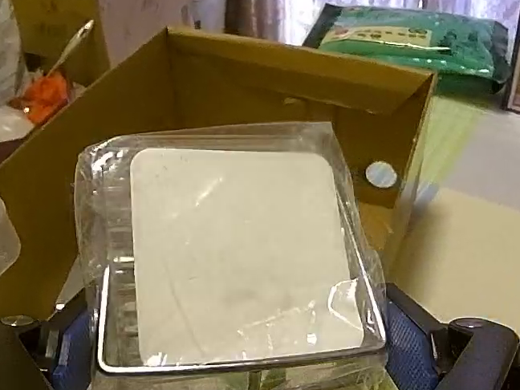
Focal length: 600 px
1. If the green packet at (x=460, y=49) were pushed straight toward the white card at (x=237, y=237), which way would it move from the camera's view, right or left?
Left
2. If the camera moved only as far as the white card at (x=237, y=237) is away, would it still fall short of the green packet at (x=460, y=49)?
Yes
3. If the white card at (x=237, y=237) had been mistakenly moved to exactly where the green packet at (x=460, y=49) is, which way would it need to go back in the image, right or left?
Left
